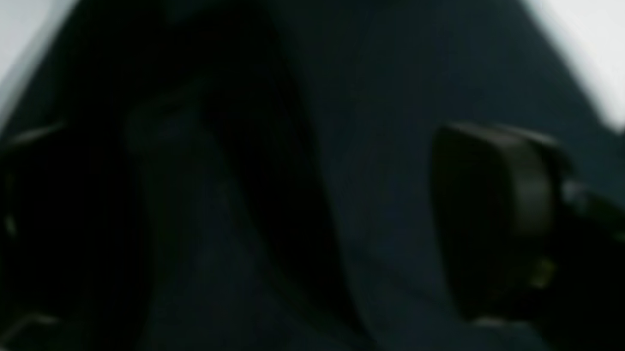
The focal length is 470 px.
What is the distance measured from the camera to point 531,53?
336mm

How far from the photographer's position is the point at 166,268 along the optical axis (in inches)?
6.19

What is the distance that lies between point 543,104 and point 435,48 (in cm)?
11.1

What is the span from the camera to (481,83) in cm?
30.3

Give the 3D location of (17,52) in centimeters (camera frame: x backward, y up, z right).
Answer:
(-15.4, 4.3, -10.4)

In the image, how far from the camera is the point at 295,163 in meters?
0.20

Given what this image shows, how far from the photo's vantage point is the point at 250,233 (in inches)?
6.96

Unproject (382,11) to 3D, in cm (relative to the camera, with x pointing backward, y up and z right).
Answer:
(-25.5, 9.0, 3.8)

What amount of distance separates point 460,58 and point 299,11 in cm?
12.4

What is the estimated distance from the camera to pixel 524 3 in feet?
1.10

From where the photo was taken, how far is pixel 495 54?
12.32 inches

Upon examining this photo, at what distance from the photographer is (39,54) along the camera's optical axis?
0.518 feet

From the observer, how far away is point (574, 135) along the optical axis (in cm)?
36.4

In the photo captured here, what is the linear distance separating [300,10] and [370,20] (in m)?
0.05

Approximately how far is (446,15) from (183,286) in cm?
22.5

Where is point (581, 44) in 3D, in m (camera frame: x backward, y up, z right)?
(-0.377, 0.104, 0.210)
